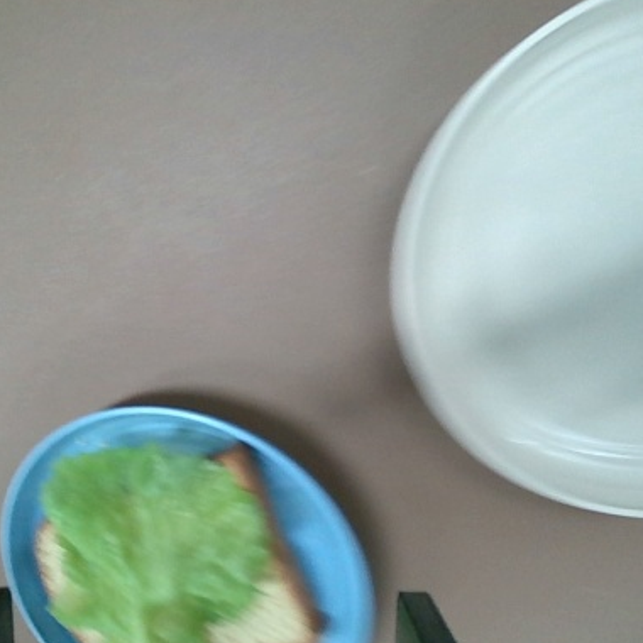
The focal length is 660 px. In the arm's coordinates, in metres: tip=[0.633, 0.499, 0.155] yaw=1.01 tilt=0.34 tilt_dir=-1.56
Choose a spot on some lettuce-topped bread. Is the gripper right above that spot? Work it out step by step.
Lettuce-topped bread: pixel (175, 571)
Going straight down, the gripper lands at: (323, 403)
Error right in the picture ≈ -0.061 m
Error up in the picture ≈ -0.075 m
Picture right, in the arm's axes = (cos(yaw), sin(yaw)) = (cos(1.01), sin(1.01)) = (0.532, 0.847)
Picture up, in the arm's axes = (-sin(yaw), cos(yaw)) = (-0.847, 0.532)
Move = error right × picture right + error up × picture up = -0.061 × (0.532, 0.847) + (-0.075) × (-0.847, 0.532) = (0.031, -0.092) m
New position = tip + move = (0.633, 0.499) + (0.031, -0.092) = (0.664, 0.407) m
Distance to move = √(0.031² + (-0.092)²) = 0.097 m
Lined up (within 0.02 m)? 0.097 ≥ 0.02, so no
